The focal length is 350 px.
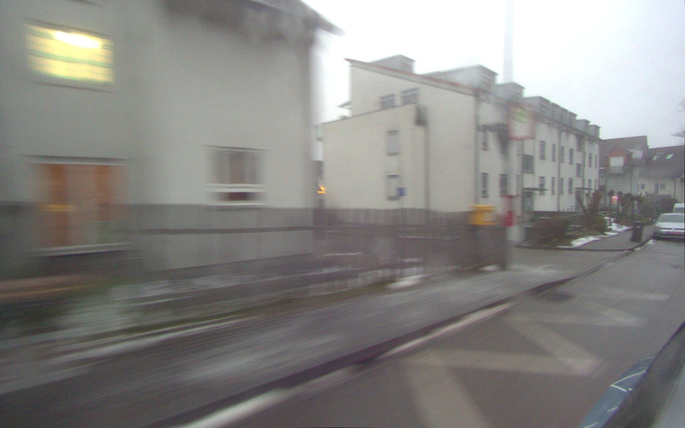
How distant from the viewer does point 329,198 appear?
2737 cm

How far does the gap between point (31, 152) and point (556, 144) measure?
34.0 meters

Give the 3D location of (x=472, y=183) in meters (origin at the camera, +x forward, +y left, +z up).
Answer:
(20.42, -7.76, 1.47)

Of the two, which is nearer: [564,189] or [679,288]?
[679,288]

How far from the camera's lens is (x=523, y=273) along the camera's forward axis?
7757 millimetres

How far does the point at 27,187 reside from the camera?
7.58 m

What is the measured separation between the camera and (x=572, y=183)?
33.8m

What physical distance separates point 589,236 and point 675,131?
55.7 metres

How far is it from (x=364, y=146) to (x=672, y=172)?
2988 inches

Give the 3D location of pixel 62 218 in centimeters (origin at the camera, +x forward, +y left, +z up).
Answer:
(818, 636, -18)

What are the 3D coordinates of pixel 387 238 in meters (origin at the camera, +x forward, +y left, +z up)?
(6.10, -0.86, -0.48)

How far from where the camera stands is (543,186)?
93.3 ft

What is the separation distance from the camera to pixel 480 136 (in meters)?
20.4

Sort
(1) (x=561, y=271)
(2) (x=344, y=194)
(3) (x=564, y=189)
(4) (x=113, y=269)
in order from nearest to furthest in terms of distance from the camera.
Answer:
1. (4) (x=113, y=269)
2. (1) (x=561, y=271)
3. (2) (x=344, y=194)
4. (3) (x=564, y=189)

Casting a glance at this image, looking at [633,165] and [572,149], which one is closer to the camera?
[572,149]

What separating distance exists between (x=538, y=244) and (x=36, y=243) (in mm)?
15917

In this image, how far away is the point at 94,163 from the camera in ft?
27.1

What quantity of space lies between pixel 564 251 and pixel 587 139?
30741 mm

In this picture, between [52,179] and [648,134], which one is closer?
[52,179]

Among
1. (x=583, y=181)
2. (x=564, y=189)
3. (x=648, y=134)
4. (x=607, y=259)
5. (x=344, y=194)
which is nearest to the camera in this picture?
(x=607, y=259)

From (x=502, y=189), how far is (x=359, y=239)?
20.0 metres

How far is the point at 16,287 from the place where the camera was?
216 inches

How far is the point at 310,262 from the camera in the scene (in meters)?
7.07
